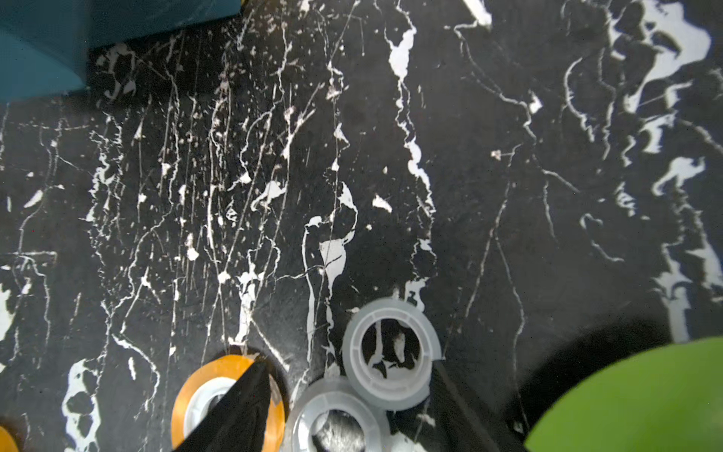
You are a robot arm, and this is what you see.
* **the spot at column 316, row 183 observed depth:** 13.6 cm
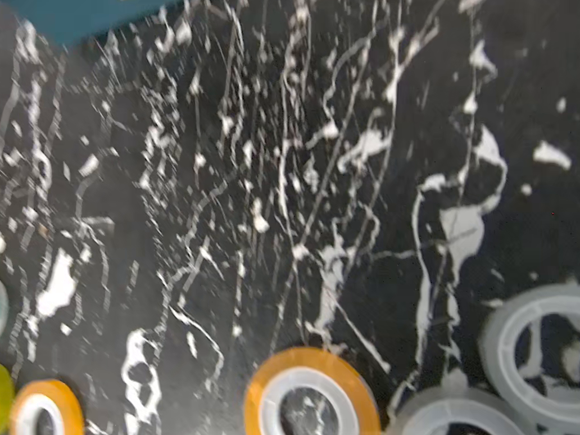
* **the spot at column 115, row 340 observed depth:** 19.1 cm
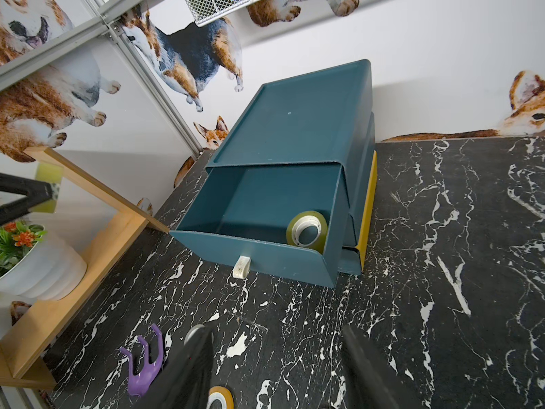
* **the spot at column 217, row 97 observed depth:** 69.8 cm
